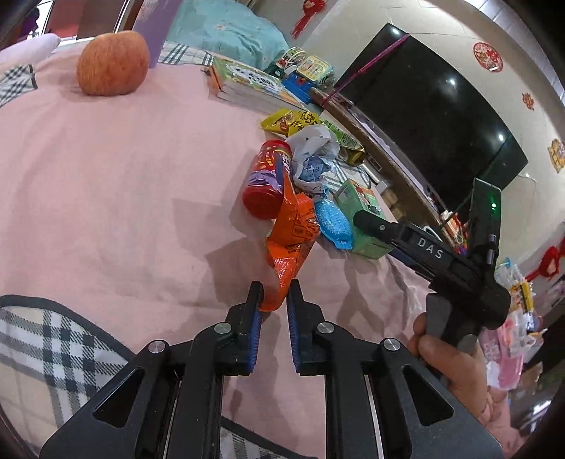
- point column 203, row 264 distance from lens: 12.0 cm
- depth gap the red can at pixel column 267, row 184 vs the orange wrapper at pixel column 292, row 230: 4.0 cm
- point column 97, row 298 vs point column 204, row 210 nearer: point column 97, row 298
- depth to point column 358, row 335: 14.8 cm
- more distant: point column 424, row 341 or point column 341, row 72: point column 341, row 72
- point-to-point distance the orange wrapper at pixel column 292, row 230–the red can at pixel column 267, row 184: 5.4 cm
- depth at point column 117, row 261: 9.2 cm
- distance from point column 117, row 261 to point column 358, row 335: 17.2 cm
